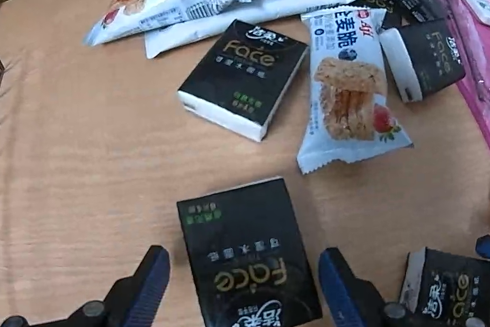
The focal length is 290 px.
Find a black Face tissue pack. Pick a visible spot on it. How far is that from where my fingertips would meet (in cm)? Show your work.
Where the fingertips would meet: at (241, 249), depth ≈ 13.1 cm
Black Face tissue pack: at (249, 259), depth ≈ 10.9 cm
Ahead = object depth - fingertip depth = 10.9 - 13.1 = -2.2 cm
Right of the fingertips ≈ 0.3 cm
Down from the fingertips ≈ -0.2 cm
Straight-line distance = √(ahead² + right² + down²) = √((-2.2)² + 0.3² + (-0.2)²) = 2.2 cm
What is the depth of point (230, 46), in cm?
14.7
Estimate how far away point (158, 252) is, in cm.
10.7
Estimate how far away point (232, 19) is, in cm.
16.3
